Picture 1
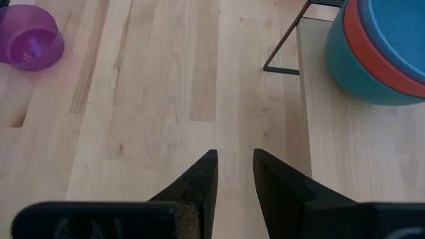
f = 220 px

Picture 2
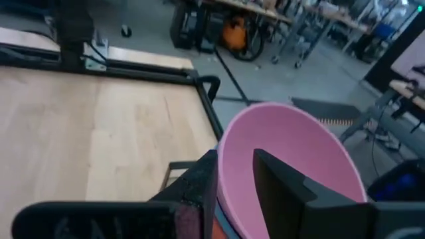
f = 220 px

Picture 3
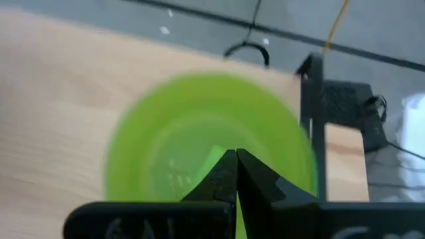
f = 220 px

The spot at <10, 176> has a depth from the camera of 15 centimeters.
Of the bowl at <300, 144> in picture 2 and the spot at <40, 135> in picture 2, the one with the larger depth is the spot at <40, 135> in picture 2.
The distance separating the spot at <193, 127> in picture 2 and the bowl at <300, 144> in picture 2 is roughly 38 centimeters.
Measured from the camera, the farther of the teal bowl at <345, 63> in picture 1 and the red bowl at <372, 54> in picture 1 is the teal bowl.
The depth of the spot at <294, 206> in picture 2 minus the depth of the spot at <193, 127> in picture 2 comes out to -52 centimeters.
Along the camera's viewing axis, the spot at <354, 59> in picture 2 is 536 centimeters out.
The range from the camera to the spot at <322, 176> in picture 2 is 23 centimeters.
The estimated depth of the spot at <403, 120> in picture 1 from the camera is 28 centimeters.
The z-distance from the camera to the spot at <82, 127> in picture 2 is 46 centimeters.
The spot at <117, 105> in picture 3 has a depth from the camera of 18 centimeters.
